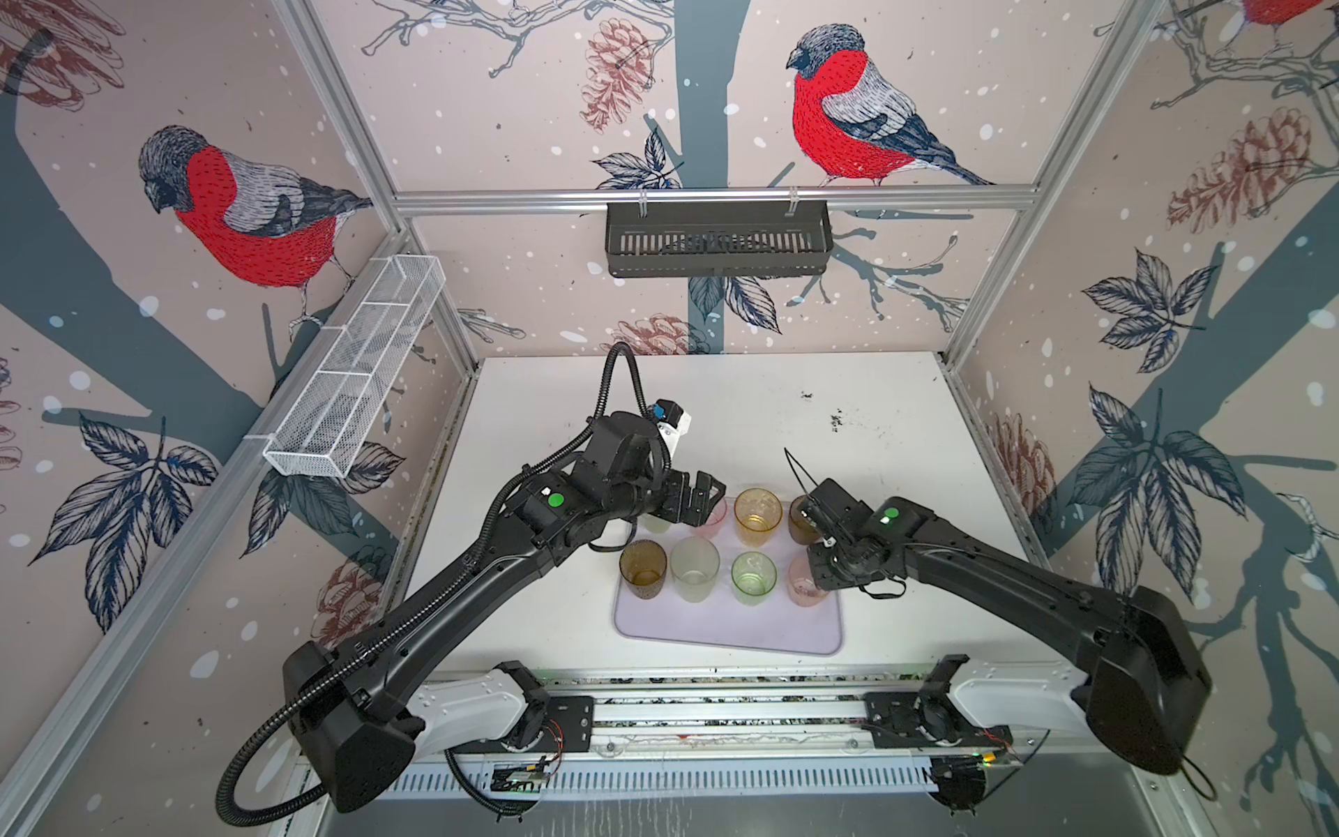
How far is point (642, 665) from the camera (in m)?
0.808
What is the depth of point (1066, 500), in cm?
89.3
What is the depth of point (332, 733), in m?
0.370
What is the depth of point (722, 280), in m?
1.116
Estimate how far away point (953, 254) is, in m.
1.057
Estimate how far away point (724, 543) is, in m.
0.929
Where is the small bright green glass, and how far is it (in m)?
(754, 574), 0.874 m
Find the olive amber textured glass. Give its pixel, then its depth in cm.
(644, 566), 85.4 cm
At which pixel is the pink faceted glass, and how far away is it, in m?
(722, 511), 0.881 m
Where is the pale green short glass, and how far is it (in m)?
(653, 524), 0.939 m
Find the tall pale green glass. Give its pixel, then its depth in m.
(694, 560), 0.816 m
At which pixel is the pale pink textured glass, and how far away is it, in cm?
(804, 590), 86.5 cm
